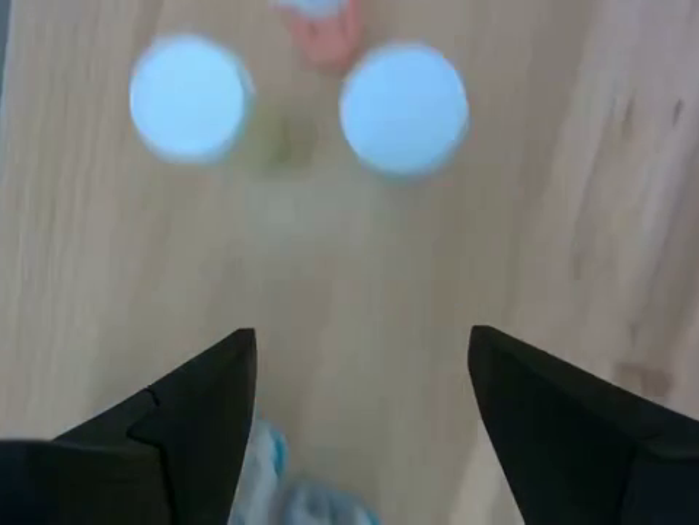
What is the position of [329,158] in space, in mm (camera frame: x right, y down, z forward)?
(-7, -36, 162)

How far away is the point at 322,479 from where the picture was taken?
175 mm

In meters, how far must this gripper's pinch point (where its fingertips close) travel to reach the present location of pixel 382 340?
0.060

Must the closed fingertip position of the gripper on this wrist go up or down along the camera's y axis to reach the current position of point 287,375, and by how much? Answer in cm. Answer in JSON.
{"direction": "down", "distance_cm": 2.1}

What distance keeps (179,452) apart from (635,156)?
0.320m

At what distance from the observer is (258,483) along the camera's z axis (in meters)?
0.158

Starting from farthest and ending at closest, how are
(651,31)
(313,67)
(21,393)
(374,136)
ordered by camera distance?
1. (651,31)
2. (21,393)
3. (313,67)
4. (374,136)

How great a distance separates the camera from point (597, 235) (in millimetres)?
304

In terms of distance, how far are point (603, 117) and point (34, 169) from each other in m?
0.305

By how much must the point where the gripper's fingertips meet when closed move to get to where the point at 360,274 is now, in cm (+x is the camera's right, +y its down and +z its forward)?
(0.1, -1.6, 5.6)

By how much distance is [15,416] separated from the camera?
0.180m

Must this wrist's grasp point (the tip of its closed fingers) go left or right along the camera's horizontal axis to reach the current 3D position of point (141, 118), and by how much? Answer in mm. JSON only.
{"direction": "left", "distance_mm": 49}

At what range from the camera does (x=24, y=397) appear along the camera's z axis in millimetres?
179

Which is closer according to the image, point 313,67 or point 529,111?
point 313,67

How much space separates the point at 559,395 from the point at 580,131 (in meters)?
0.268

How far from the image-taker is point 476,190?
0.160 m

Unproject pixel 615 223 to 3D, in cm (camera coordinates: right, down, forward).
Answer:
(16.5, -2.4, 30.3)

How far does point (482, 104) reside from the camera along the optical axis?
0.300 metres

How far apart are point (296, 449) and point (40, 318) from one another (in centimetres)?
11.1

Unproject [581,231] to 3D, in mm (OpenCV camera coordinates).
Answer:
(145, -20, 304)

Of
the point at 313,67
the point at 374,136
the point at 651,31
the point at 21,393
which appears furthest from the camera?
the point at 651,31

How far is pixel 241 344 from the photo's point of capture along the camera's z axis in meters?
0.093

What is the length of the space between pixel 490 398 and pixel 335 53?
0.115 metres

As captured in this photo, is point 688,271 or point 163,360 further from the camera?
point 688,271

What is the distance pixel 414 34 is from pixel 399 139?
0.242 feet

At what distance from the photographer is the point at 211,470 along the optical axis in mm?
74

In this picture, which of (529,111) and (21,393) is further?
(529,111)
